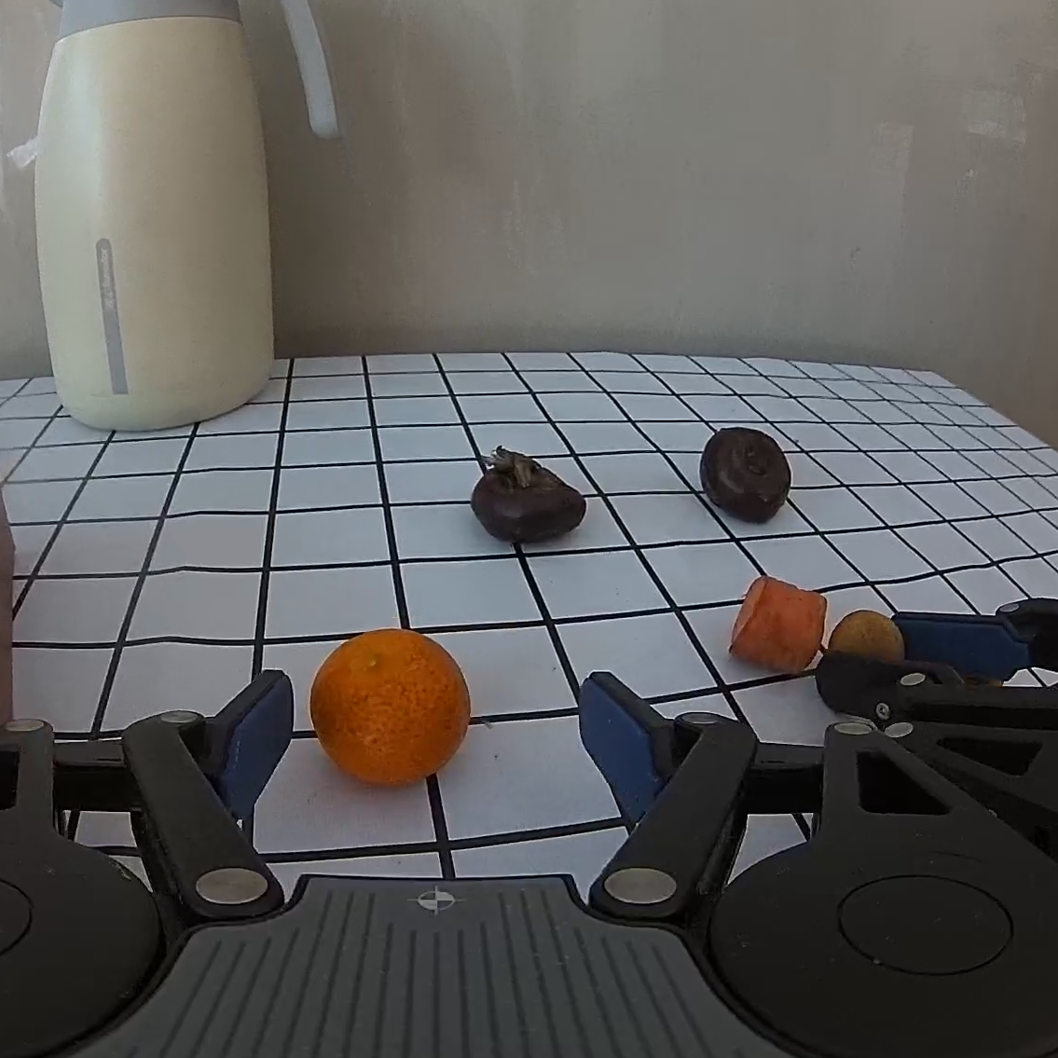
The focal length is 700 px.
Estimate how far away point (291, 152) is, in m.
0.411
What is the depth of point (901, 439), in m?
0.387
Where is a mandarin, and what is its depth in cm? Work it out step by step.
Position in the image: (389, 706)
Edges: (315, 733), (466, 682)
Size in the image = sqrt((466 - 315)^2 + (733 - 682)^2) = 159 px
Real size ≈ 3.9 cm
Distance = focal length * real size / size in the image = 700 * 3.9 / 159 = 17.2 cm
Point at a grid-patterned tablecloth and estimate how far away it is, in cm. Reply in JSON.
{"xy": [345, 471], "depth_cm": 31.9}
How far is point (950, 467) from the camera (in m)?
0.352
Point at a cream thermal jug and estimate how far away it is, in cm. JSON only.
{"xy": [158, 182], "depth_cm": 29.0}
